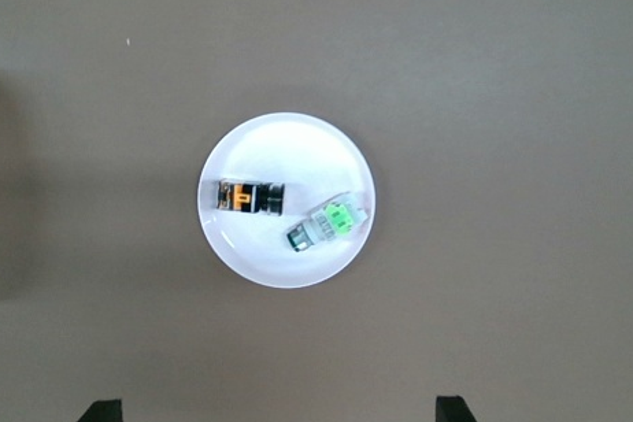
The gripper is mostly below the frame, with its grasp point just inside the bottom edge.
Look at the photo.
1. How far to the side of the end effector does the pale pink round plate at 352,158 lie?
55mm right
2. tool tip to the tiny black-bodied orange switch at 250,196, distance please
382mm
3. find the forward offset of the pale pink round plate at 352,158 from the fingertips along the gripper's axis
397mm
